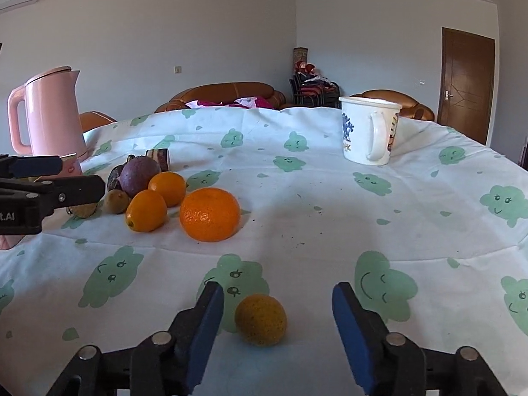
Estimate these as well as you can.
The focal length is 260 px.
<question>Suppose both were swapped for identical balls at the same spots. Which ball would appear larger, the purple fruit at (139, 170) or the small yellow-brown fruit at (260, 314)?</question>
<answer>the small yellow-brown fruit</answer>
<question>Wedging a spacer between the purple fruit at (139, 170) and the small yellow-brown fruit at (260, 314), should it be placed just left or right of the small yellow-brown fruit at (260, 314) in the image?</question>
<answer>left</answer>
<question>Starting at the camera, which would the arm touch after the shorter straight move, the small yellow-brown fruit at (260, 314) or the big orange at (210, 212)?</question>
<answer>the small yellow-brown fruit</answer>
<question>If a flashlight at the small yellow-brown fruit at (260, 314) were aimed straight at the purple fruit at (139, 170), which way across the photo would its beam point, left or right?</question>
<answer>left</answer>
